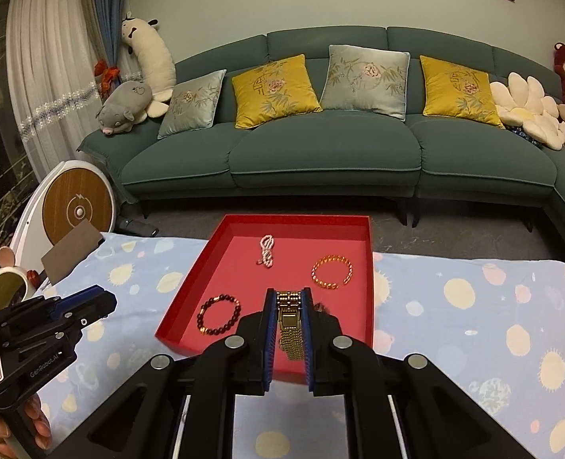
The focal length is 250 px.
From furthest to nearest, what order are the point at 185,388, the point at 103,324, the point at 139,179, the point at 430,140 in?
the point at 139,179, the point at 430,140, the point at 103,324, the point at 185,388

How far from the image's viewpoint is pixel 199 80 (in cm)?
119.4

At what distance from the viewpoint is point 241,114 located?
1110 mm

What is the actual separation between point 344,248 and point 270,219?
12.7cm

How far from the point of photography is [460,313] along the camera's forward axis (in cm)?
24.0

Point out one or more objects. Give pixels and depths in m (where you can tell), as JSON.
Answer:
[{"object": "dark bead bracelet", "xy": [219, 316]}, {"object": "round wooden-faced machine", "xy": [77, 210]}, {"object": "gold watch", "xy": [290, 325], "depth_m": 0.126}]

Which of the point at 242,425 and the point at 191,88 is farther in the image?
the point at 191,88

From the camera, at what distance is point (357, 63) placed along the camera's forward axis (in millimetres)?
922

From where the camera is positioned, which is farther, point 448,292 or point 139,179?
point 139,179

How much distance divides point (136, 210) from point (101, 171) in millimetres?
439

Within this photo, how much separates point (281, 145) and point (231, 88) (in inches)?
26.55

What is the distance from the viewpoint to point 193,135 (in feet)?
3.676

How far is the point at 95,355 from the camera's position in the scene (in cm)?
26.5

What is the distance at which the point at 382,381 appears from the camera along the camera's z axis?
56mm

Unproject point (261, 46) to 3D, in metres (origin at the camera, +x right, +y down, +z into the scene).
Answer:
(-0.131, -1.103, 1.168)

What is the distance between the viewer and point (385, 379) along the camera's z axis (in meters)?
0.061

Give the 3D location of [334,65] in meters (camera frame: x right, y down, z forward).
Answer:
(0.254, -0.827, 1.007)

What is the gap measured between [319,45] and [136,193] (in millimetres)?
1288
